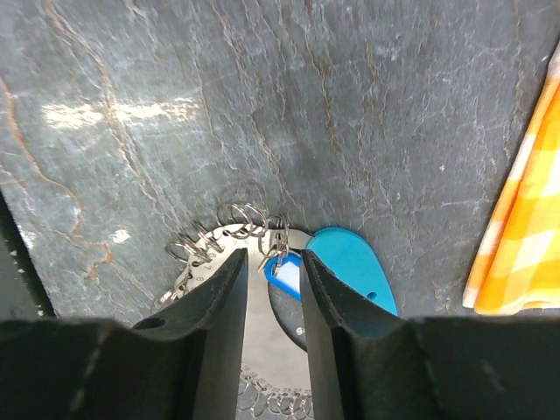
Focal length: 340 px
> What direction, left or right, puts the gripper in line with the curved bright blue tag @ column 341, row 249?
right
